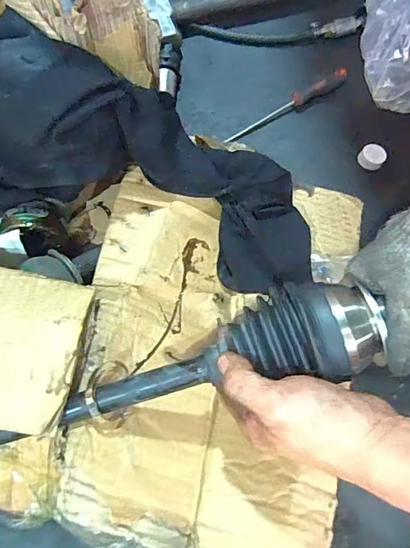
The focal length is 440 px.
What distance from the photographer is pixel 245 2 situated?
25.59 inches

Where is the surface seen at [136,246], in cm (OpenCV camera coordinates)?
(-7.5, -3.6, 47.1)

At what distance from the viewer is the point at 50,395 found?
1.195 ft

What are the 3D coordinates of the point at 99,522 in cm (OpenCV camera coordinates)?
(-8.1, 18.1, 36.8)

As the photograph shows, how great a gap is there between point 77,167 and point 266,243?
8.77 inches

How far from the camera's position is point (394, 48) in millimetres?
565

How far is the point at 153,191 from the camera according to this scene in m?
0.49

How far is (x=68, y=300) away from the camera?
1.307ft

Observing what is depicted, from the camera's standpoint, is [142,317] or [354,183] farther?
[354,183]

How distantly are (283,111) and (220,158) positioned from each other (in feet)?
0.64

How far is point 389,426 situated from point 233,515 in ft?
0.58

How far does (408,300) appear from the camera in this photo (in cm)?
33.3

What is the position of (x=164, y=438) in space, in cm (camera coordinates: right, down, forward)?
(-3.7, 13.8, 42.1)

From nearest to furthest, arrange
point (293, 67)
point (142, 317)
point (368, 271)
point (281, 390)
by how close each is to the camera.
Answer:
point (281, 390) < point (368, 271) < point (142, 317) < point (293, 67)

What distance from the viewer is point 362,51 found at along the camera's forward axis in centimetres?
59.3

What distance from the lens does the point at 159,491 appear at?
0.40 meters

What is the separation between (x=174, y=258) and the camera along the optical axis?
1.580 feet

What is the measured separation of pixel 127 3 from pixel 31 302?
302 millimetres

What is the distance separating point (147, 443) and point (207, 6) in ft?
2.02

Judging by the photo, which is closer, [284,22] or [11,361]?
[11,361]

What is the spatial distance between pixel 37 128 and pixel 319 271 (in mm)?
346

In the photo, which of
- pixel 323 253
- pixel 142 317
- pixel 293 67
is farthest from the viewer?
pixel 293 67
